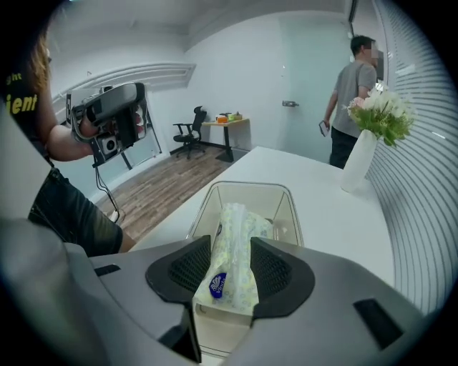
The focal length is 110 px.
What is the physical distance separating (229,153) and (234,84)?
134.6 centimetres

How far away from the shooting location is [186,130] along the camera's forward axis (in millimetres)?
2641

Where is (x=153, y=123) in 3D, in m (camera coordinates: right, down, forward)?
(-1.916, -1.529, 2.184)

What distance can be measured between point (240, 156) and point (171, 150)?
6.519ft

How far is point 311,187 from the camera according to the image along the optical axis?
0.311 m

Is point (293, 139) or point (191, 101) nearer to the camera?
point (293, 139)

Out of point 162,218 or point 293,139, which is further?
point 293,139

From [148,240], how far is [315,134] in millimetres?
2003

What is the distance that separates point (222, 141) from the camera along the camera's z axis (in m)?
2.621

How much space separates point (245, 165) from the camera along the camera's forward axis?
0.449 meters

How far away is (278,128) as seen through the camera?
5.206 ft

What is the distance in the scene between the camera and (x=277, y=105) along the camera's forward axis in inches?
54.15

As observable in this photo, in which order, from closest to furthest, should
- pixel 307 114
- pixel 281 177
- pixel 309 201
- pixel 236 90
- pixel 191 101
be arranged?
pixel 309 201, pixel 281 177, pixel 307 114, pixel 236 90, pixel 191 101

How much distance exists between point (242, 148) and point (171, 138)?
77.98 inches

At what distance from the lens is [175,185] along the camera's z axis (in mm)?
1782

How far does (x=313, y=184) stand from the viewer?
31.7cm

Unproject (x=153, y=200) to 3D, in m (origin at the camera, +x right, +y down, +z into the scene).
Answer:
(-1.242, 0.261, 1.546)
